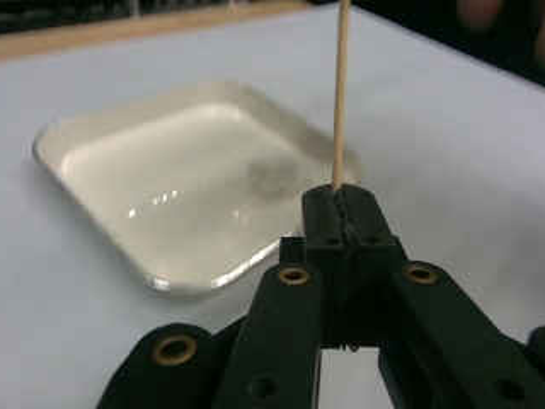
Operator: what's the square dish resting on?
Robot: it's resting on a pale, flat surface.
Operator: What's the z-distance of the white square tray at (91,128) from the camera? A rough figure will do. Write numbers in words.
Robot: nine inches
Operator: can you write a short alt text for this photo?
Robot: a black gripper holds a thin wooden stick upright near a shallow white tray.
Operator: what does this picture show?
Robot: it shows a black gripper with a thin wooden stick between its jaws, in front of a white square tray with rounded corners on a pale surface.
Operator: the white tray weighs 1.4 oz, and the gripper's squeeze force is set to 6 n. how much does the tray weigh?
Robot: 1.4 oz
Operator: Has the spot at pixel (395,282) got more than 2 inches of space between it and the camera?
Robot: yes
